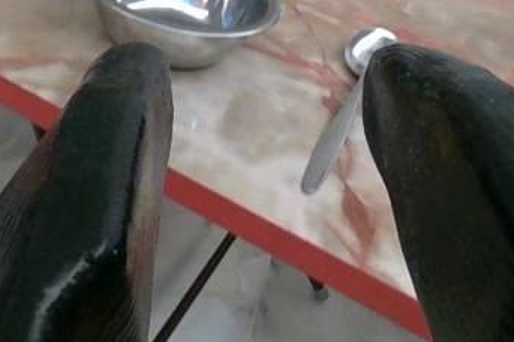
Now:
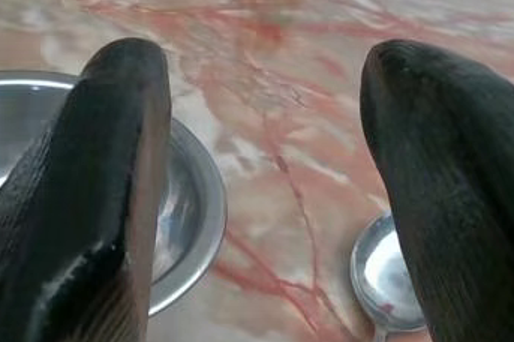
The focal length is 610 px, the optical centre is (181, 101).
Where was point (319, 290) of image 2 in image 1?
[327, 66]
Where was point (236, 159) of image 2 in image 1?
hidden
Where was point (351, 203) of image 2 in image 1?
[342, 32]
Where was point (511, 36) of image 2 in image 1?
out of view
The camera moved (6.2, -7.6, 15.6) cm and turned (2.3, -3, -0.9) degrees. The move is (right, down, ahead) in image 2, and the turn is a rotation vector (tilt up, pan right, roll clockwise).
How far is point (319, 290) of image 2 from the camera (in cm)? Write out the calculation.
Same point in image 1: (327, 66)
Lens distortion: small
Corrected for the turn = (327, 66) rotated by (-2.3, 3, 0.9) degrees = (361, 93)
Shift in y = 93 - 290 = -197 px
Pixels from centre = 93 - 101 = -8 px
Depth = (focal length * move down - pixels from centre * move ahead) / shift = (610 * (-7.6) - (-8) * 15.6) / (-197) = (-4636 - (-124.8)) / (-197) = -4511.2 / (-197) = 22.9 cm
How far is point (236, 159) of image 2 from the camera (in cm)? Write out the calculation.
Same point in image 1: hidden, so can't triangulate
Depth by eye ≈ 28.3 cm
